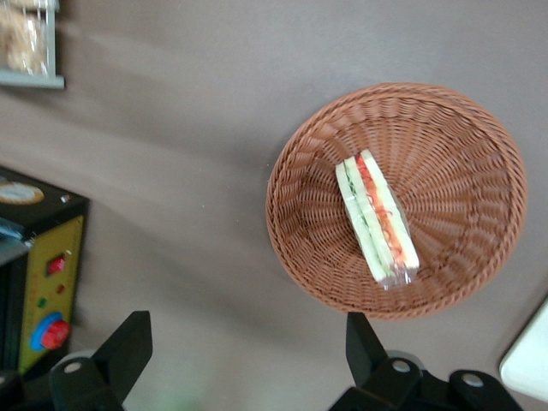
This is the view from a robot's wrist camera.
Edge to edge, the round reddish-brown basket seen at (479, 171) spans 29.1 cm.
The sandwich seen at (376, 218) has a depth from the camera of 35.9 cm.
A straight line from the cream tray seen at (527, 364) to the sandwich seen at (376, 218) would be 36.0 cm long.
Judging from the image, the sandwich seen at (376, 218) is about 15.6 cm long.
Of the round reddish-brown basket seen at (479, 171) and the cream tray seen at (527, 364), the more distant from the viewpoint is the cream tray.
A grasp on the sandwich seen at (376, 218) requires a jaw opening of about 5.2 cm.
